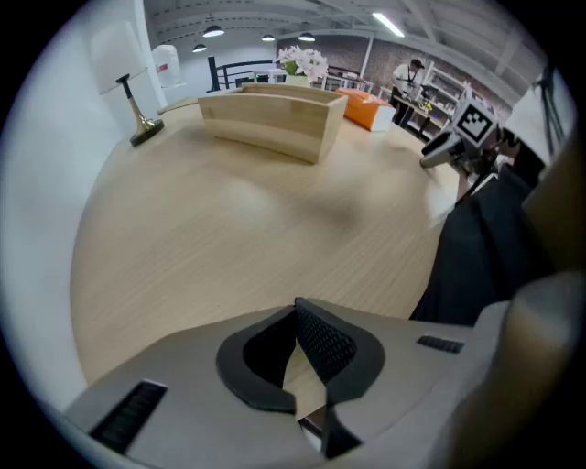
Question: What's nearer the camera in this picture, the spot at pixel (319, 240) or the spot at pixel (257, 163)?
[A] the spot at pixel (257, 163) [B] the spot at pixel (319, 240)
Answer: [B] the spot at pixel (319, 240)

Question: What's nearer the camera in this picture, the spot at pixel (172, 256) or the spot at pixel (376, 165)?
[A] the spot at pixel (172, 256) [B] the spot at pixel (376, 165)
Answer: [A] the spot at pixel (172, 256)

Question: What's nearer the camera in this picture, the spot at pixel (262, 156) or the spot at pixel (338, 331)?
[A] the spot at pixel (262, 156) [B] the spot at pixel (338, 331)
Answer: [B] the spot at pixel (338, 331)

Question: Say the depth of the spot at pixel (234, 207).
[A] 8.0 cm [B] 4.2 cm [C] 15.5 cm [D] 29.9 cm
Answer: [C] 15.5 cm

